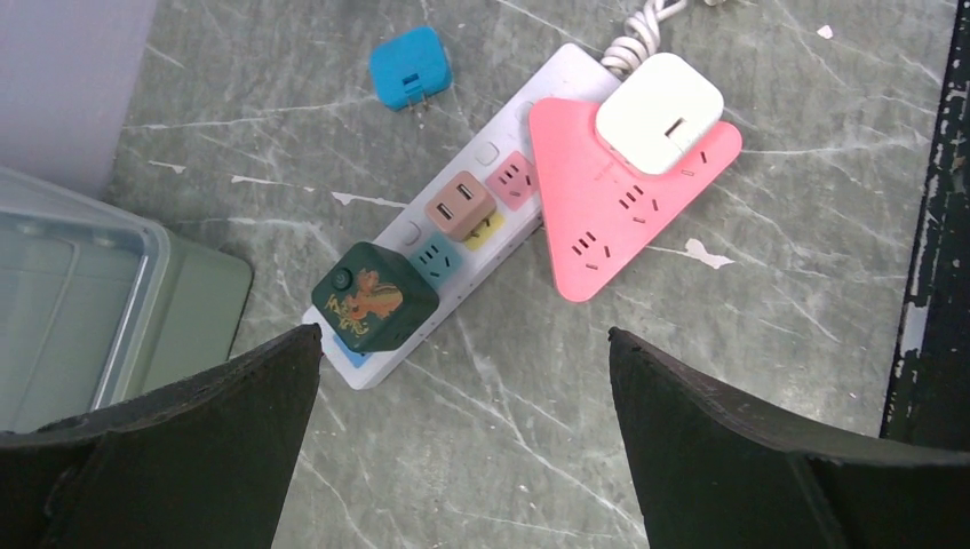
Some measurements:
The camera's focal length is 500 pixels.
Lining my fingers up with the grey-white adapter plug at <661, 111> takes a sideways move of 0.110 m right.
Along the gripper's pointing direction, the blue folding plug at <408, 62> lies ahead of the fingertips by 0.319 m.
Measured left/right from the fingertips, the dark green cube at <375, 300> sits 0.064 m left.
